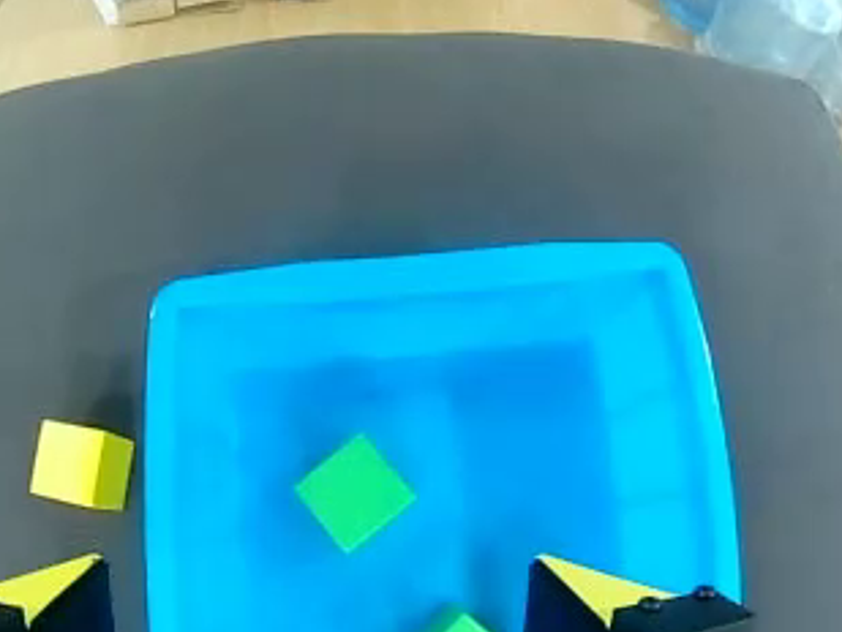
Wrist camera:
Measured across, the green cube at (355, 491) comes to 28 mm.
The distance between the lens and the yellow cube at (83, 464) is 201 mm.
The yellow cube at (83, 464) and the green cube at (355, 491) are 104 mm apart.
